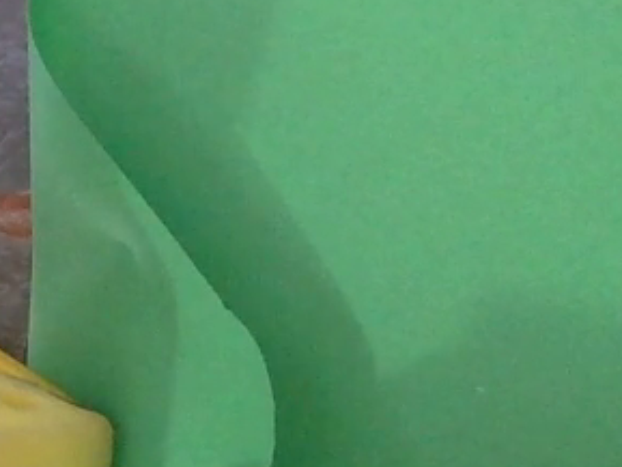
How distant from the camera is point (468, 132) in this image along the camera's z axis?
9.2 cm

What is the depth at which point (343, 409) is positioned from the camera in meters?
0.092

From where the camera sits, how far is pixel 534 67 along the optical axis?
9.1 cm

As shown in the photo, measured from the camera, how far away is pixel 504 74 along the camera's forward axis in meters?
0.092

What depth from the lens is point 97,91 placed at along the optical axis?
0.105m

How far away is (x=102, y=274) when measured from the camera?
10.0 cm

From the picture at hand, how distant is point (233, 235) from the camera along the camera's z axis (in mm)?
98

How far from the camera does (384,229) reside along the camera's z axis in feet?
0.306

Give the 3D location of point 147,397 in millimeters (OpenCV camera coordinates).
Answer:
(-19, 19, 96)

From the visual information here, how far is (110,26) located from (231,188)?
0.027 meters

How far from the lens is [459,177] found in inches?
3.62

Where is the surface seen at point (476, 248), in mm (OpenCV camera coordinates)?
(17, 2, 90)

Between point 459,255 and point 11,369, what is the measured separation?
52 mm

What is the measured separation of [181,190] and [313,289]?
0.020 meters

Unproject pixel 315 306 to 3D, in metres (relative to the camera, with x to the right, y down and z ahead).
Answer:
(0.000, 0.008, 0.094)

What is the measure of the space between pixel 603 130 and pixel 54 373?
68mm

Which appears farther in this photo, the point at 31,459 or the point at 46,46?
the point at 46,46

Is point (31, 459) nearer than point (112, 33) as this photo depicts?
Yes

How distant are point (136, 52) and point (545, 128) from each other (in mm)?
49
